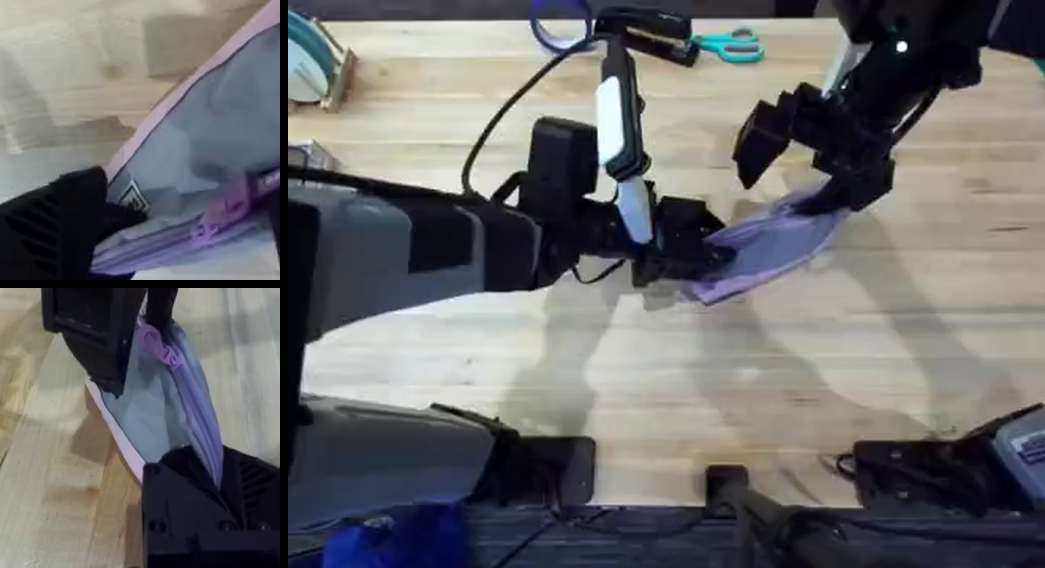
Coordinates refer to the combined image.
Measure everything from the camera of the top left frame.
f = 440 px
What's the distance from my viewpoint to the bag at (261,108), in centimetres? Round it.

19 cm

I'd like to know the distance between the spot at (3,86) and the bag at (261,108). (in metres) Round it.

0.21 m

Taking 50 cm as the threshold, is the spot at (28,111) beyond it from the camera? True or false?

false

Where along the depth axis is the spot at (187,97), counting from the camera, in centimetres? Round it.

24 cm

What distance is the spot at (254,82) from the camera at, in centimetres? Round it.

20 cm

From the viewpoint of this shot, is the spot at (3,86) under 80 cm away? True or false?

true

